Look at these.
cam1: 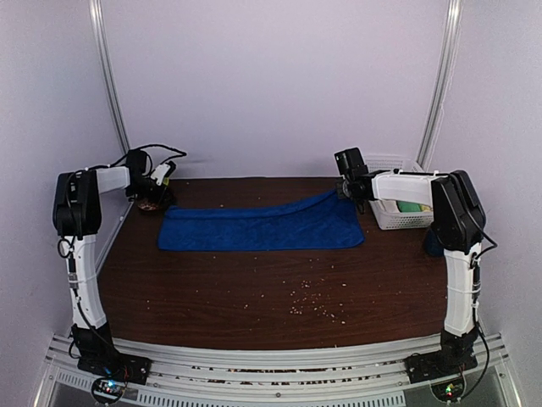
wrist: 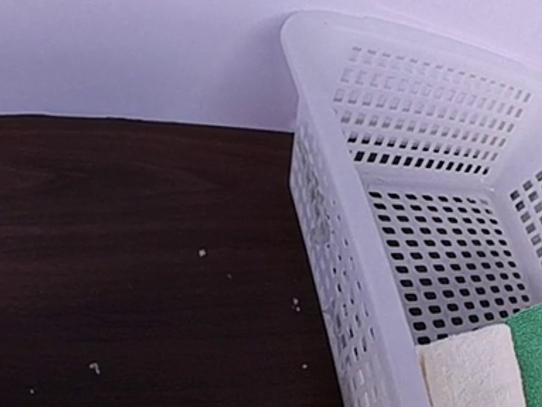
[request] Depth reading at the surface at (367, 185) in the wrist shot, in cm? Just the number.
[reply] 32.8
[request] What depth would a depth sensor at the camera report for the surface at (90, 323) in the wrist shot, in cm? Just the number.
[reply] 21.4
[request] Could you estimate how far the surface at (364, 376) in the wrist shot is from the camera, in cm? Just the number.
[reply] 19.1
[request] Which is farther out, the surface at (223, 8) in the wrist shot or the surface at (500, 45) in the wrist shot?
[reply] surface at (500, 45) in the wrist shot
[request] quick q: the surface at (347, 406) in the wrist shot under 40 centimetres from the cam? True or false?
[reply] true
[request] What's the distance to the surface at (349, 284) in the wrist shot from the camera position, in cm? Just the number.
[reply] 20.1
